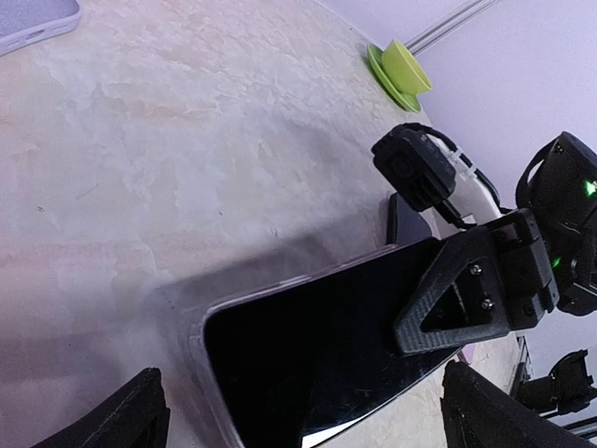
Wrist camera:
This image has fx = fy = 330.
Tell me the distance from the viewpoint to pixel (38, 270). Answer in cm.
9.4 centimetres, roughly.
What is the depth value of pixel (564, 264), in cm?
18.6 centimetres, roughly.
What depth would a depth sensor at the camera report for pixel (297, 81), in cm?
Roughly 29.0 centimetres from the viewpoint.
Could you check which is nearer to the camera, pixel (172, 264) or pixel (500, 212)?
The nearer one is pixel (172, 264).
Pixel (387, 198) or pixel (259, 278), which one's closer?
Pixel (259, 278) is closest.
Pixel (387, 198) to pixel (259, 278), how far, in cm?
approx 19.3 centimetres
